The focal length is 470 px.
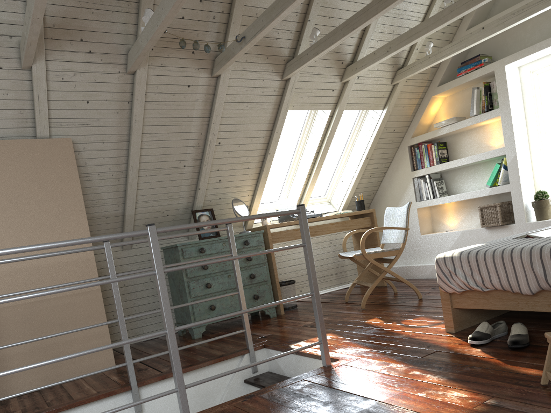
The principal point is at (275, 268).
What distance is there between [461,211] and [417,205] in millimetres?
438

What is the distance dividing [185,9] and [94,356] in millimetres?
2275

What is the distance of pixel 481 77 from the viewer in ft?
13.7

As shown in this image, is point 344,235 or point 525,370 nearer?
point 525,370

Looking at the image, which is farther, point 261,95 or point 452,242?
point 452,242

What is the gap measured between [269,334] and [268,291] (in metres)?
0.74

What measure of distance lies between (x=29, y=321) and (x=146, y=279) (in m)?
1.29

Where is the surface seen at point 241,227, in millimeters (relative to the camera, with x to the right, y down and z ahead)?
(-334, -399, 4631)

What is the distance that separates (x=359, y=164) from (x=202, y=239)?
1.93 m

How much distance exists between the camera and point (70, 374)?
9.90ft

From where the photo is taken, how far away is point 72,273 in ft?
9.98

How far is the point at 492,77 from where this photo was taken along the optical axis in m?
4.24

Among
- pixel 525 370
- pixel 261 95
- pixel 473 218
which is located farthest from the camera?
pixel 473 218

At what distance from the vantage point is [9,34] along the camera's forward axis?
101 inches

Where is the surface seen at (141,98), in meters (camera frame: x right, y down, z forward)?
(-0.89, -1.13, 3.15)

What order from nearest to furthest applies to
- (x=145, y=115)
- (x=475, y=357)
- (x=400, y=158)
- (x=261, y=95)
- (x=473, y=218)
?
(x=475, y=357) < (x=145, y=115) < (x=261, y=95) < (x=473, y=218) < (x=400, y=158)

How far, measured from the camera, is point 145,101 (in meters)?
3.22

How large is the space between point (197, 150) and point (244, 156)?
0.46m

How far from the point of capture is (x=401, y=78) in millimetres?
4178

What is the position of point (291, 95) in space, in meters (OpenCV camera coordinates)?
(0.13, -1.37, 3.76)

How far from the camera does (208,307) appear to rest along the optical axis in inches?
149

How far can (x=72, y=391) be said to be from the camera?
275 cm

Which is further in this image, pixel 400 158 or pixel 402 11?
pixel 400 158
